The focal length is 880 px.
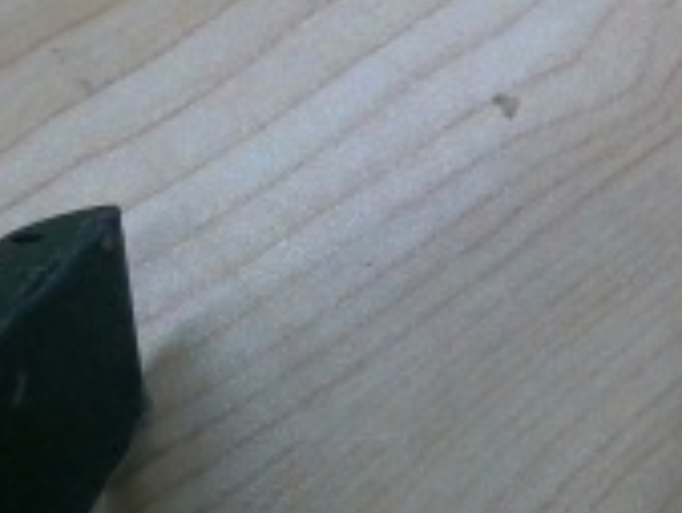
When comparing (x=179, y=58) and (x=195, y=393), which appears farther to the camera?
(x=179, y=58)

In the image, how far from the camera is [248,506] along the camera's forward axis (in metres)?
0.103

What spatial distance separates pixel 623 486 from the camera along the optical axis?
0.327 ft

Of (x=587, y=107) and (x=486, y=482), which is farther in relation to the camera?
(x=587, y=107)

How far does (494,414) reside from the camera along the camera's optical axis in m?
0.105

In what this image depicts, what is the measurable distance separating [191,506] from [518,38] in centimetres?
7.9

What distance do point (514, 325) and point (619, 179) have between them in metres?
0.026

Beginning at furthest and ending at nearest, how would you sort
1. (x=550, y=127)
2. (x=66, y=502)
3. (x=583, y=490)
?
(x=550, y=127)
(x=583, y=490)
(x=66, y=502)

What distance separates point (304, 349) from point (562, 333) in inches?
1.28

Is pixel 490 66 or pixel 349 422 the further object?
pixel 490 66

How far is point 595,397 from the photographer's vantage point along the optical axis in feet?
0.342

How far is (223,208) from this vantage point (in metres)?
0.120

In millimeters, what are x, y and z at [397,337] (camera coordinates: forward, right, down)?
(110, 7, 10)

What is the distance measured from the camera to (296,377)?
0.357ft

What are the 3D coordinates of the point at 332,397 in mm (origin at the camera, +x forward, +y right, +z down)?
(107, -1, 17)

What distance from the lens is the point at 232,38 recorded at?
13.2 centimetres

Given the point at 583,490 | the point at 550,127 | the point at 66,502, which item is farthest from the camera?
the point at 550,127

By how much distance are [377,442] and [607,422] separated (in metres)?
0.028

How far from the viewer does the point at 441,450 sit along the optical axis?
10.3cm

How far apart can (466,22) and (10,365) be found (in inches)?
3.40

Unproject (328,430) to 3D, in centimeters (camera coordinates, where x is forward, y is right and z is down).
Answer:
(10.6, -0.1, 2.1)

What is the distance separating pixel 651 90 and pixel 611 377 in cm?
4.4

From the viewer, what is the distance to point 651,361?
0.347 feet
